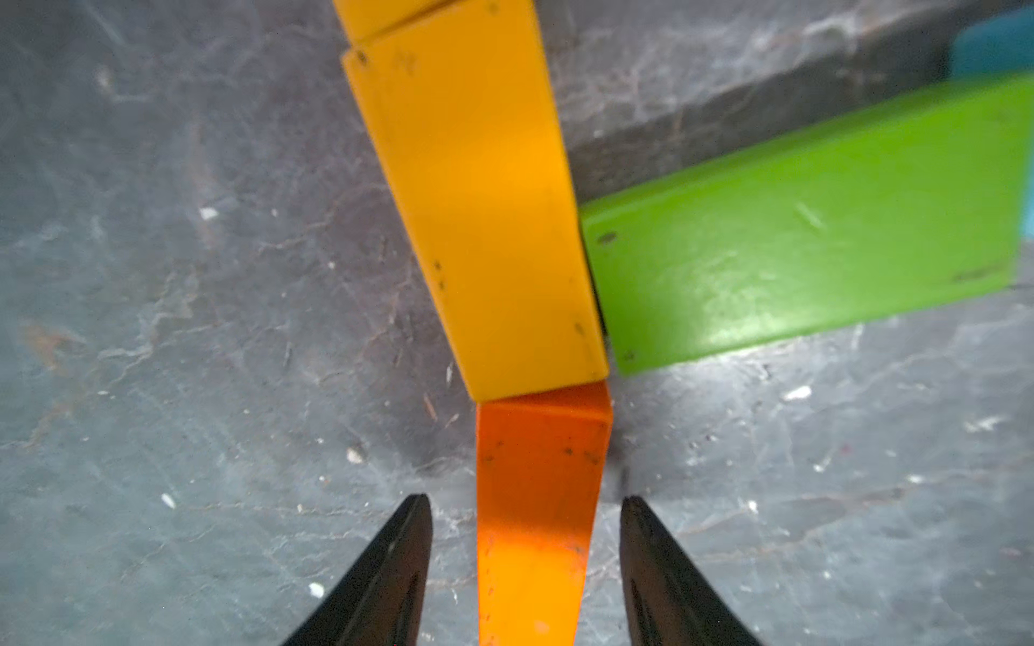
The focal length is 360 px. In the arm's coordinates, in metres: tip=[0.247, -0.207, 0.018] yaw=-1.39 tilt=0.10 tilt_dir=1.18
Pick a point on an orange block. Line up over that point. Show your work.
Orange block: at (537, 504)
Spot straight below the gripper: (521, 517)
Error right in the image ≈ 0.005 m
Error up in the image ≈ 0.014 m
Image right, in the arm's axes = (cos(yaw), sin(yaw)) = (cos(-1.39), sin(-1.39)) = (0.180, -0.984)
Image up, in the arm's axes = (-sin(yaw), cos(yaw)) = (0.984, 0.180)
Move = error right · image right + error up · image up = 0.005 · (0.180, -0.984) + 0.014 · (0.984, 0.180) = (0.015, -0.002) m
Target = tip + move = (0.247, -0.207) + (0.015, -0.002) = (0.262, -0.209) m
Length of the move = √(0.015² + (-0.002)²) = 0.015 m
Lined up before moving (within 0.02 m)? 0.015 < 0.02, so yes
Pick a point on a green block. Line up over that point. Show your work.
Green block: at (811, 224)
Spot straight below the gripper: (521, 517)
Error right in the image ≈ 0.045 m
Error up in the image ≈ 0.074 m
Image right, in the arm's axes = (cos(yaw), sin(yaw)) = (cos(-1.39), sin(-1.39)) = (0.180, -0.984)
Image up, in the arm's axes = (-sin(yaw), cos(yaw)) = (0.984, 0.180)
Move = error right · image right + error up · image up = 0.045 · (0.180, -0.984) + 0.074 · (0.984, 0.180) = (0.081, -0.031) m
Target = tip + move = (0.247, -0.207) + (0.081, -0.031) = (0.328, -0.238) m
Length of the move = √(0.081² + (-0.031)²) = 0.087 m
Lined up before moving (within 0.02 m)? 0.087 ≥ 0.02, so no
